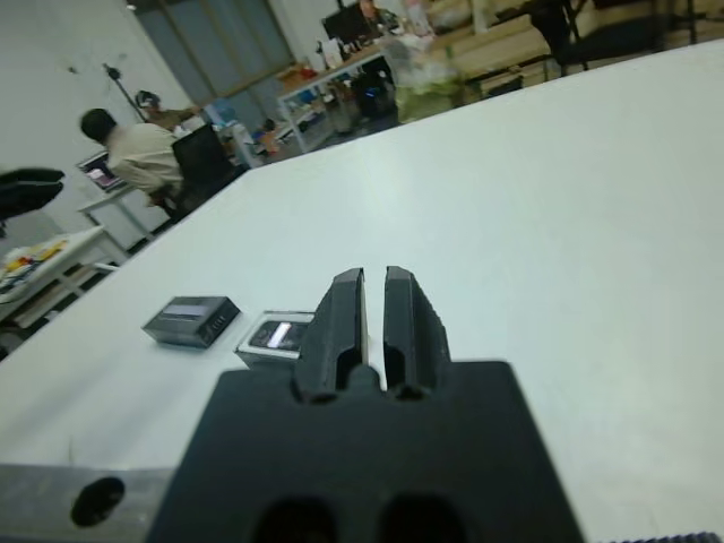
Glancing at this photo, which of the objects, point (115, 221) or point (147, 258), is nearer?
point (147, 258)

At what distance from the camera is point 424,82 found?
6.459ft

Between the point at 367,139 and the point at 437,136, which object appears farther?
the point at 367,139

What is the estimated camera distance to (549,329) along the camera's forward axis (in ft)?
0.669

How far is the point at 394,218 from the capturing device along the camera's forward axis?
0.399 metres

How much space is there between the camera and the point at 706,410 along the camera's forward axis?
0.466 feet

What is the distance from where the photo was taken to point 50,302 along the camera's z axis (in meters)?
2.034

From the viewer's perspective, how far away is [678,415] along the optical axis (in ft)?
0.475

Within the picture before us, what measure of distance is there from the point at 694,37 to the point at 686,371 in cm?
213.6

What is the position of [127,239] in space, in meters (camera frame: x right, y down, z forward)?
(-2.111, -0.439, 2.864)

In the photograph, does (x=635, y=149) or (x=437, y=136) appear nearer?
(x=635, y=149)

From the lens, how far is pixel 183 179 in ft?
6.200

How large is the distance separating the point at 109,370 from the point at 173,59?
4.426m

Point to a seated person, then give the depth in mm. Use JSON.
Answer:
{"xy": [136, 154], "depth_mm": 1863}

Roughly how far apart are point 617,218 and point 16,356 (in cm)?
96.7

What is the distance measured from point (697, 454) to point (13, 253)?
7.888ft

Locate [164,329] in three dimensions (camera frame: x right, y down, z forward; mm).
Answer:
(-233, 44, 374)

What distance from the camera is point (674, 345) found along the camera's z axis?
0.548 ft
